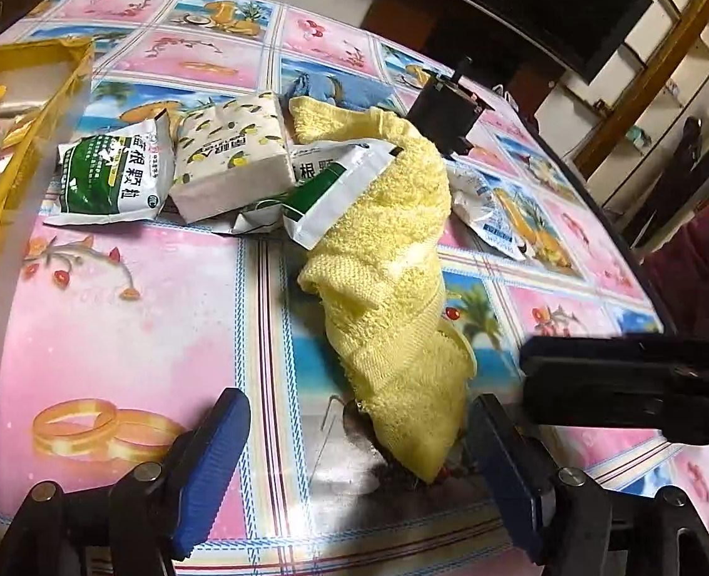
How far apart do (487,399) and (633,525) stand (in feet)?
0.18

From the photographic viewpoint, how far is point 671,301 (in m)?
0.63

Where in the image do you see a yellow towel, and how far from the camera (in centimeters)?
(395, 284), 14.7 centimeters

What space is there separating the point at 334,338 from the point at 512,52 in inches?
76.14

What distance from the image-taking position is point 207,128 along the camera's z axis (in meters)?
0.16

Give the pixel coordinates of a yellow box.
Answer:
[13,209]

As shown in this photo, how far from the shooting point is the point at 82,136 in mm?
171

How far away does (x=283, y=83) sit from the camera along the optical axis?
30.1 cm

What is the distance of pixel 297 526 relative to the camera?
4.07 inches

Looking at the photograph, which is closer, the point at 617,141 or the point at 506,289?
the point at 506,289

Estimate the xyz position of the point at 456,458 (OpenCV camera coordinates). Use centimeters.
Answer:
(4.2, 6.9, 14.2)

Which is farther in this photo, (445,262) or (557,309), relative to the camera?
(557,309)

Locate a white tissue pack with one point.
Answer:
[229,159]

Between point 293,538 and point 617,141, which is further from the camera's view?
point 617,141

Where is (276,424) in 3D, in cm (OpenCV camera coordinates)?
(-2.7, 4.6, 12.4)

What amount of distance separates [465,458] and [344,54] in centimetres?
46.3

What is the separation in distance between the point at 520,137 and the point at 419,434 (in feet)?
1.78

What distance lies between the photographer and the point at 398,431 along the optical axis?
5.20 inches

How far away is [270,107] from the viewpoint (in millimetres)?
166

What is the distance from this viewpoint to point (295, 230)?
0.483 feet
